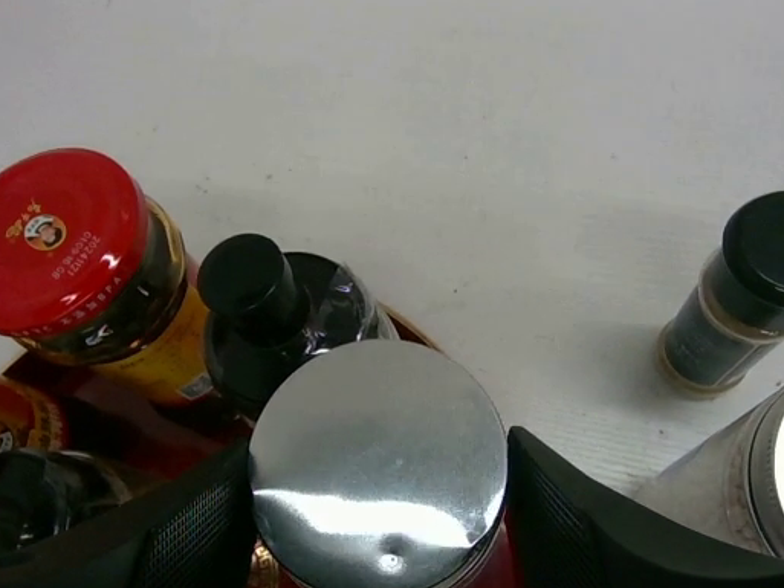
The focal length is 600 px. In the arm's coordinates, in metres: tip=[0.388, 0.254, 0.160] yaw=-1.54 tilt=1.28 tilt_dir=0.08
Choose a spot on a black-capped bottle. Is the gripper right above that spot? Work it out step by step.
Black-capped bottle: pixel (257, 300)
Going straight down, the gripper lands at: (384, 443)
Offset right in the picture ~ -0.031 m
Offset up in the picture ~ 0.036 m
Picture right, in the arm's axes = (cos(yaw), sin(yaw)) = (cos(-1.54), sin(-1.54)) = (0.031, -1.000)
Picture up, in the arm's axes = (-sin(yaw), cos(yaw)) = (1.000, 0.031)
Move = offset right * picture right + offset up * picture up = -0.031 * (0.031, -1.000) + 0.036 * (1.000, 0.031) = (0.035, 0.032) m
New position = tip + move = (0.388, 0.254) + (0.035, 0.032) = (0.423, 0.286) m
Distance to move = sqrt(0.035**2 + 0.032**2) = 0.047 m
Lined up (within 0.02 m)? 0.047 >= 0.02, so no
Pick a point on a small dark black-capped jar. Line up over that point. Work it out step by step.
Small dark black-capped jar: pixel (761, 292)
Going straight down, the gripper lands at: (384, 443)
Offset right in the picture ~ 0.111 m
Offset up in the picture ~ 0.050 m
Picture right, in the arm's axes = (cos(yaw), sin(yaw)) = (cos(-1.54), sin(-1.54)) = (0.031, -1.000)
Picture up, in the arm's axes = (-sin(yaw), cos(yaw)) = (1.000, 0.031)
Move = offset right * picture right + offset up * picture up = 0.111 * (0.031, -1.000) + 0.050 * (1.000, 0.031) = (0.053, -0.109) m
New position = tip + move = (0.388, 0.254) + (0.053, -0.109) = (0.441, 0.145) m
Distance to move = sqrt(0.053**2 + (-0.109)**2) = 0.121 m
Lined up already (within 0.02 m)? 0.121 >= 0.02, so no
